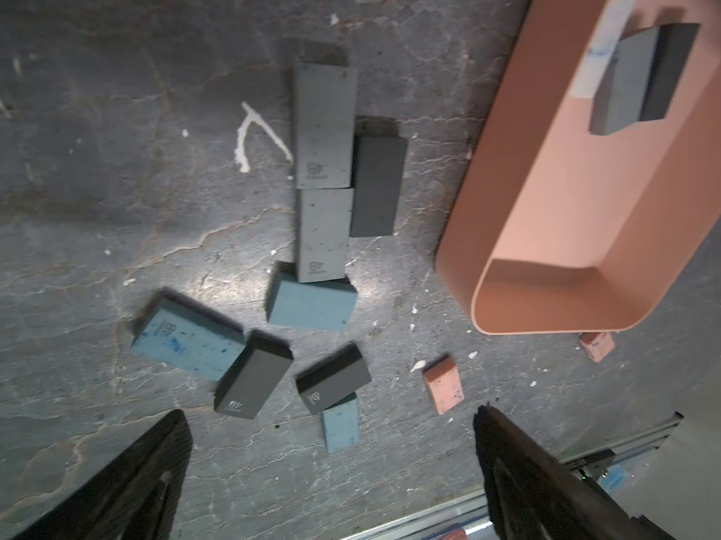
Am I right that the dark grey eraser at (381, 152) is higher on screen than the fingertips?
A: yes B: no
A
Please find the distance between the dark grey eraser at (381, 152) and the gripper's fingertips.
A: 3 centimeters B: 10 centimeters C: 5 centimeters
B
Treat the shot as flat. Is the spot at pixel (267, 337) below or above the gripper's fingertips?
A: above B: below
A
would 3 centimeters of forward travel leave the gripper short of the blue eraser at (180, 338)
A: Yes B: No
A
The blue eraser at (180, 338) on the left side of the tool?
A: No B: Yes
B
